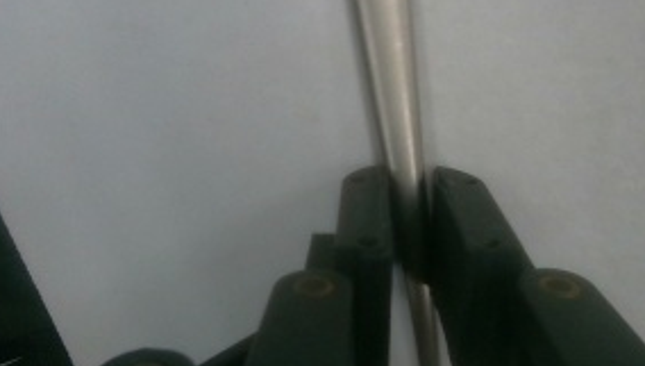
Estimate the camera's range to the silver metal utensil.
9.2 centimetres

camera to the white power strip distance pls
can't see any white power strip

